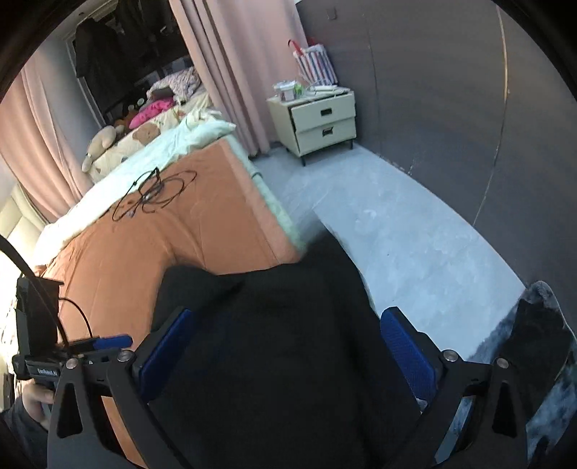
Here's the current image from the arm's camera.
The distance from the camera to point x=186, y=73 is 115.8 centimeters.
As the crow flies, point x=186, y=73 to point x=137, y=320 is 159.3 centimeters.
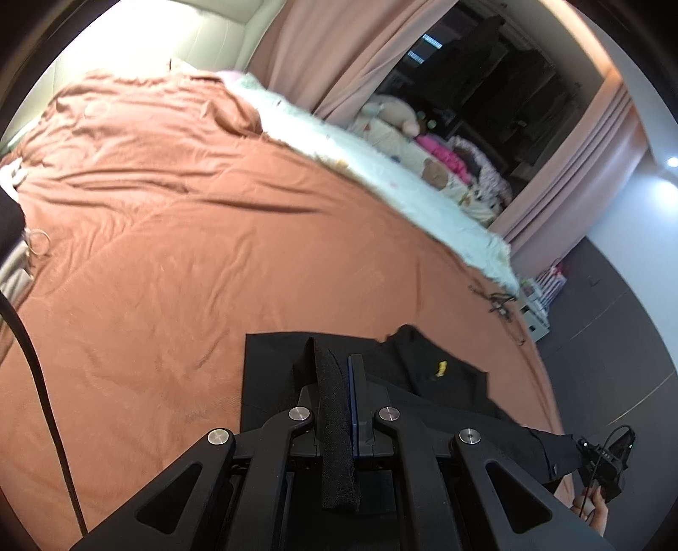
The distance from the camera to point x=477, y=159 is 141.8 centimeters.
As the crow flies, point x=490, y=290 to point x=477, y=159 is 109.8 centimeters.
